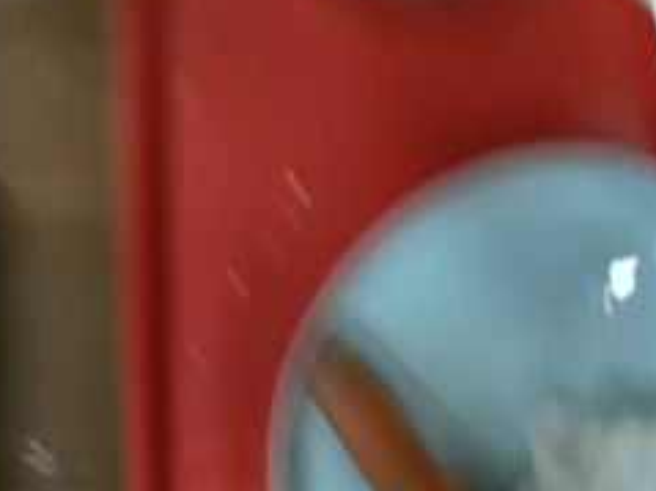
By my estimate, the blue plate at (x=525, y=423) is 304 millimetres from the camera.
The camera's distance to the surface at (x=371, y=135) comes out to 276 millimetres.
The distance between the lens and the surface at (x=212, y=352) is 273 millimetres.
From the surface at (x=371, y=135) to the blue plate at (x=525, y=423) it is 113 millimetres.
